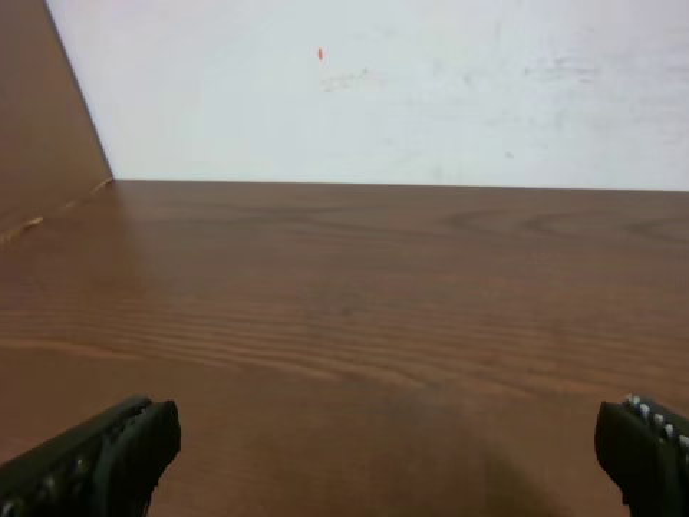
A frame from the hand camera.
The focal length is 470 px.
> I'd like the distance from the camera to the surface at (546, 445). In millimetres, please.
267 millimetres
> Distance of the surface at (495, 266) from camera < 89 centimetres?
Yes
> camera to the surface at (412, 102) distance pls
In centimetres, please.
56 centimetres
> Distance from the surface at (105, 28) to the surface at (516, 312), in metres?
0.60 metres
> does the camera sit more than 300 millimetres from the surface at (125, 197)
Yes
